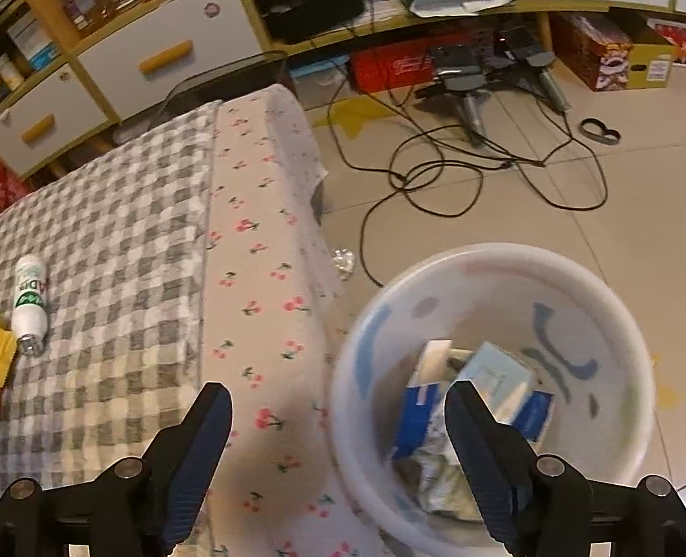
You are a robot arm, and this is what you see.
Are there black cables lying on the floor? Yes, black cables are tangled across the tiles.
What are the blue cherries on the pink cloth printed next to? The cherries are red, not blue
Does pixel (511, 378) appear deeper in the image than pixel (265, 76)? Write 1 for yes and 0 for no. 0
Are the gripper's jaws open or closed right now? They're open
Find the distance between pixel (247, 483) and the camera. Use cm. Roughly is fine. It's roughly 19 cm from the lens.
